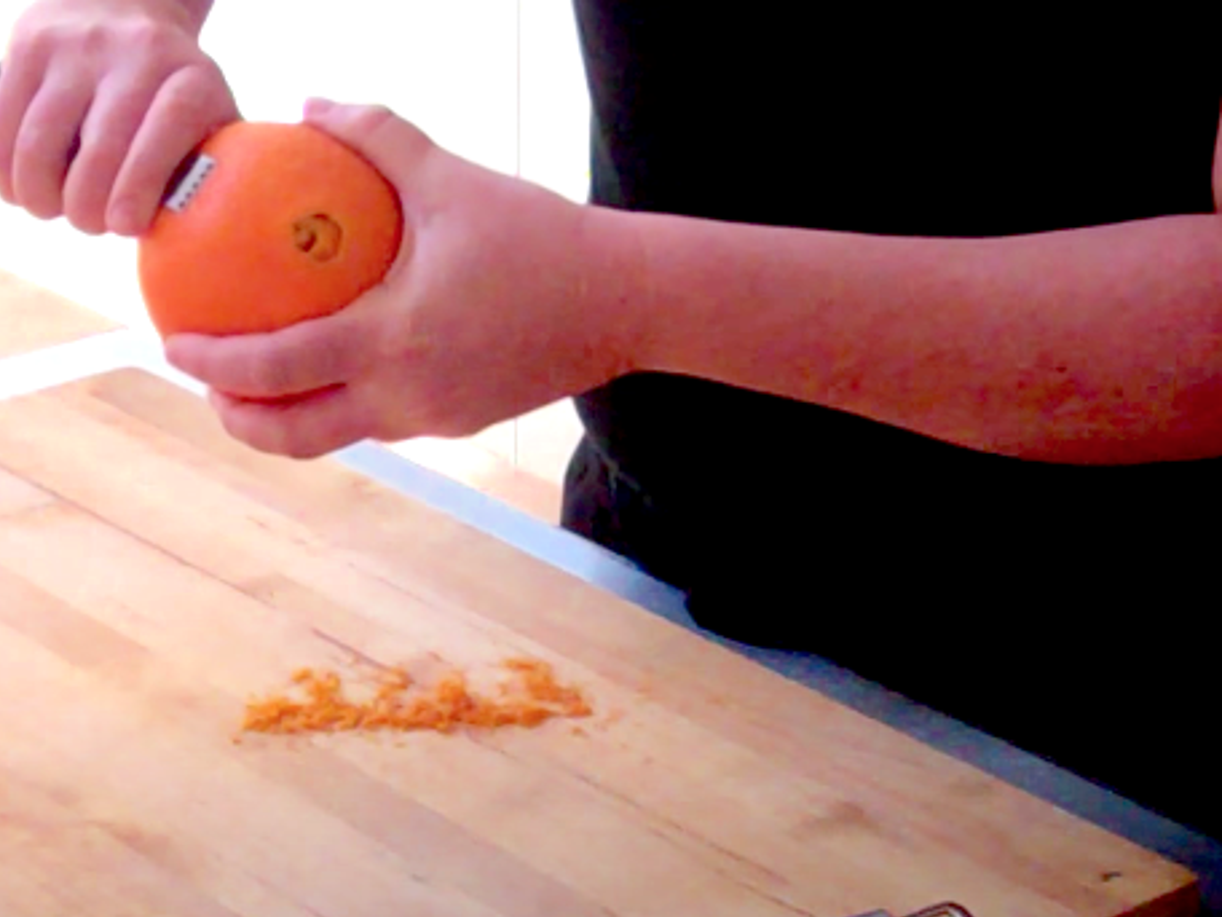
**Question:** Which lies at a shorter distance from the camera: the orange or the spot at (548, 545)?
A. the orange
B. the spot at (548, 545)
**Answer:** A

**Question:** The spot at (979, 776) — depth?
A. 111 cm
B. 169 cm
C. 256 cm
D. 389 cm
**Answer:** A

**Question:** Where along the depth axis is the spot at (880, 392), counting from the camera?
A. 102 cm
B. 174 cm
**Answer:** A

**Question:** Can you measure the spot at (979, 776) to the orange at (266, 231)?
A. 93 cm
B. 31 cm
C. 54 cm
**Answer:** B

